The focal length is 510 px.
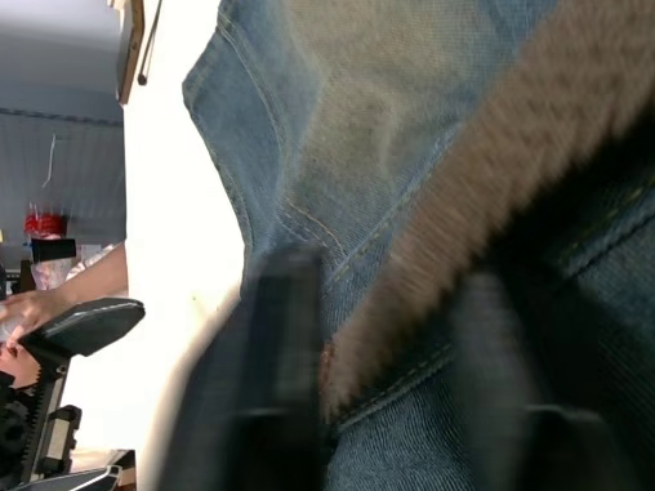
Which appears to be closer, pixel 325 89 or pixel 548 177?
pixel 548 177

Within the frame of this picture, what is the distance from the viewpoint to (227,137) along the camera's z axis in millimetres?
281

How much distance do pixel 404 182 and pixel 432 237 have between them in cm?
4.4

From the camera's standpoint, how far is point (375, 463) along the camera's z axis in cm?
10.8

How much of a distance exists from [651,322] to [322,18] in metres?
0.134

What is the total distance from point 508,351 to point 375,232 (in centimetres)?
6.8

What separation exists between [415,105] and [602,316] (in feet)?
0.209

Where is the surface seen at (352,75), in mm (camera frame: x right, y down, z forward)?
(7, -47, 138)

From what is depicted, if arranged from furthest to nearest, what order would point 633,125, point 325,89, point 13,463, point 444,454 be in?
point 13,463
point 325,89
point 444,454
point 633,125

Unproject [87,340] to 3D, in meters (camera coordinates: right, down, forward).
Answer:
(-0.122, 0.048, 0.261)

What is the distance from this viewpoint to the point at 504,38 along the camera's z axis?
3.74 inches

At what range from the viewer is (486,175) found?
7.3cm

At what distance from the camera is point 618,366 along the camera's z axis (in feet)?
0.237

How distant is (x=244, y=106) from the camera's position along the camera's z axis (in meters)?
0.264

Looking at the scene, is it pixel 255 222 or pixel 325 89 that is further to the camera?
pixel 255 222

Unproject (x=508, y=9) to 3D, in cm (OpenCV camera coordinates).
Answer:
(3.5, -4.5, 9.3)

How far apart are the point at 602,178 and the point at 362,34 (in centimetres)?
9.3

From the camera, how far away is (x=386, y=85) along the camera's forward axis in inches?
4.92

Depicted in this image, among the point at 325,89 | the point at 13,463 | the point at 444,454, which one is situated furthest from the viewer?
the point at 13,463

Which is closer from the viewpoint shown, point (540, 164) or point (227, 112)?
point (540, 164)

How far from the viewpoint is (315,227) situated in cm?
15.6

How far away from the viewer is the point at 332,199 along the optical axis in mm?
148

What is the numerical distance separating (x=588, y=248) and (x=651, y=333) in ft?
0.048
